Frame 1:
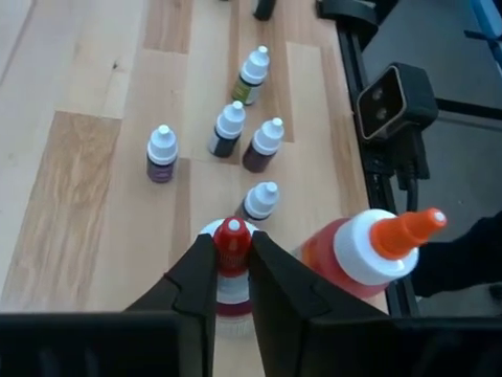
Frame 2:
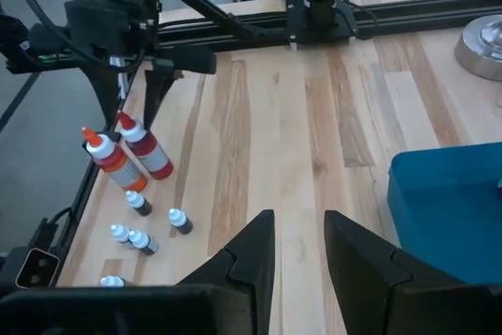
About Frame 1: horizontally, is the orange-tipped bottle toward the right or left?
right

